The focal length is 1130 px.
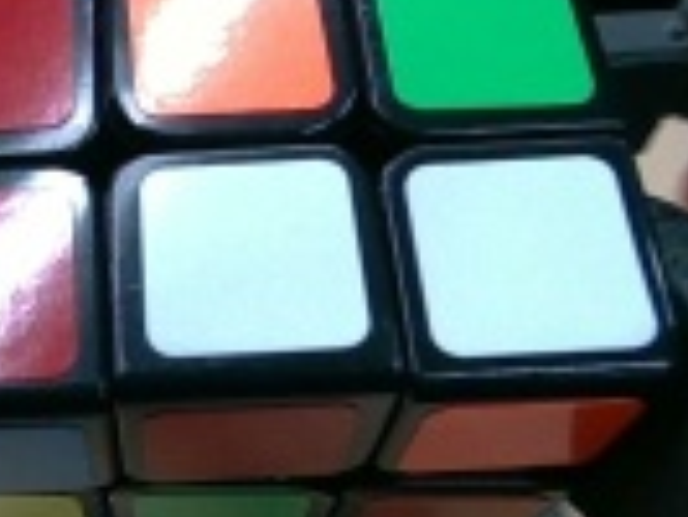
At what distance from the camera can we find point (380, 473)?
9.6cm

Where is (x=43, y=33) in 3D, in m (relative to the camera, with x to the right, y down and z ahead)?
(-0.025, -0.019, 0.092)

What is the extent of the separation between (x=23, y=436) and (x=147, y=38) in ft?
0.113

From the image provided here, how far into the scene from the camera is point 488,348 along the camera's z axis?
0.085 meters

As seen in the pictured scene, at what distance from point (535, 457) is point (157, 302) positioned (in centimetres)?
3.4

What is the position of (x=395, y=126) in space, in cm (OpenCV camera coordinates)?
(0.4, -1.0, 9.1)

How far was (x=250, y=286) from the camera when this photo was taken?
0.276ft

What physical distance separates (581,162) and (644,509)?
2.8 centimetres

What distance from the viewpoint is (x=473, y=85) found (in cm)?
9.4

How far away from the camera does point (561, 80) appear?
9.6 centimetres

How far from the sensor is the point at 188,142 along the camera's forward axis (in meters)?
0.089

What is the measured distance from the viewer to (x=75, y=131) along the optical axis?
0.089 m

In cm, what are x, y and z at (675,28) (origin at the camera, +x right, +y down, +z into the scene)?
(4.6, -3.3, 17.5)

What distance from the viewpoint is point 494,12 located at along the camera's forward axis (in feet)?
0.321

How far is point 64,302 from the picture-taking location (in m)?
0.083
